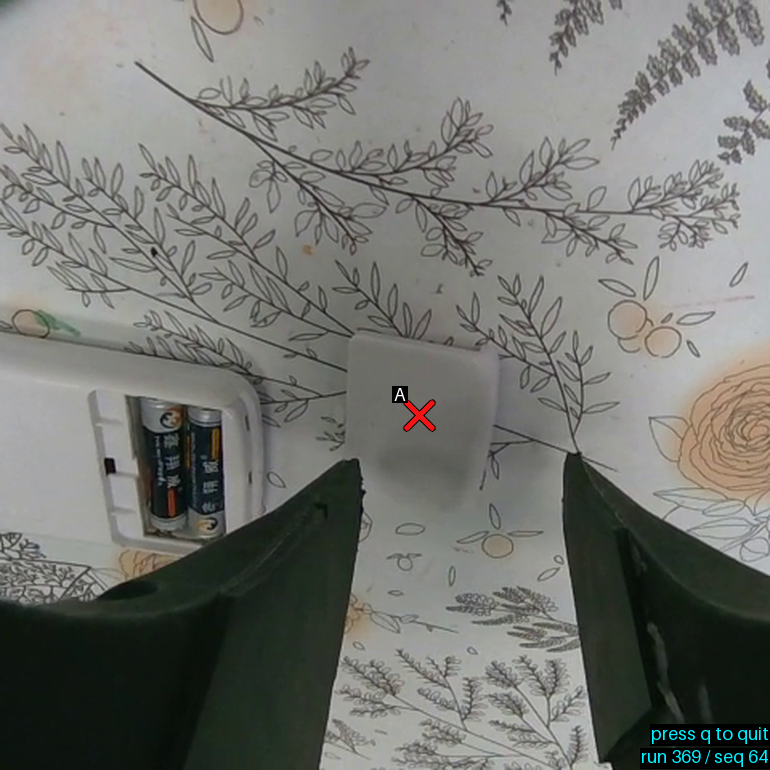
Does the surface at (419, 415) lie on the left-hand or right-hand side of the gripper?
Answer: left
